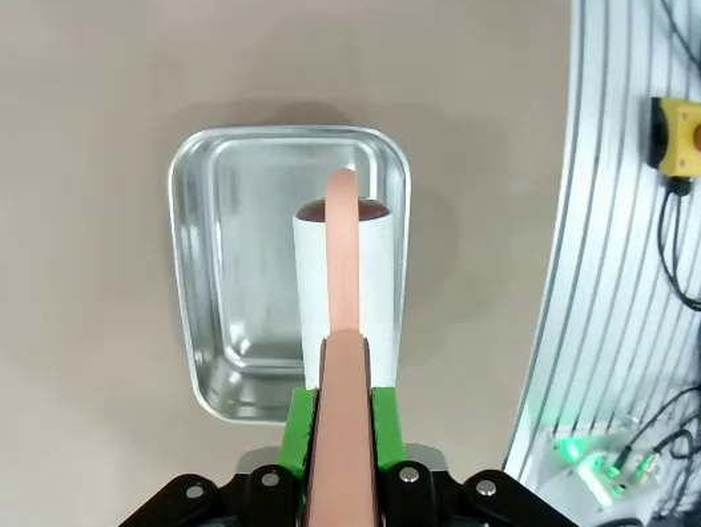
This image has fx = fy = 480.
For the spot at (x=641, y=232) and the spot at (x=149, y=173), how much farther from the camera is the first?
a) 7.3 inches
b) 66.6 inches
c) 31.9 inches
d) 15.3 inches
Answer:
a) 7.3 inches
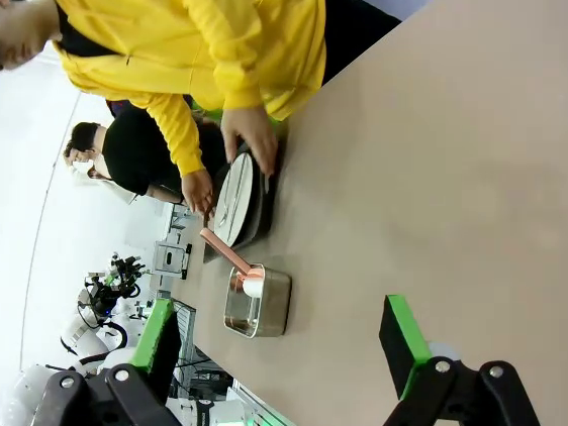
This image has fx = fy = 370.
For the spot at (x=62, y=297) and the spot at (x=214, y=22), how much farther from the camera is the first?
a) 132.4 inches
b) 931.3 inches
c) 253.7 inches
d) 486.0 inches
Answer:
a) 132.4 inches
